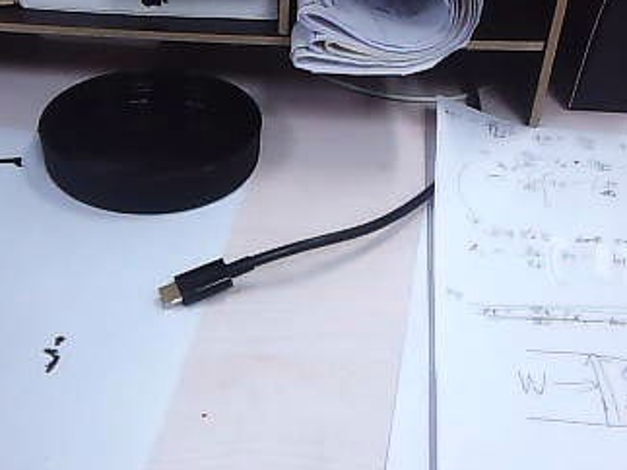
Looking at this photo, what's the depth of the spot at pixel (457, 379)? (Unit: millimeters) Number only.
Answer: 301
The spot at pixel (464, 408) and the spot at pixel (301, 220): distance? (Unit: millimeters) Number only.
Answer: 113
Estimate how far the spot at pixel (606, 193) lies from the spot at pixel (457, 379) in the physical scene. (Unit: millimeters) Number only.
Answer: 142
Camera distance of the spot at pixel (255, 430)? (Unit: millimeters) Number only.
Answer: 281
Looking at this photo, what's the depth of the spot at pixel (301, 220)? (Unit: millimeters) Number only.
Answer: 369
Now find how far the spot at pixel (317, 402) is from the spot at pixel (303, 459). (Unit: millimeters) Number only.
Answer: 23
So how far away from us is the spot at pixel (303, 459) in this picture? (Unit: millimeters) Number only.
Answer: 274
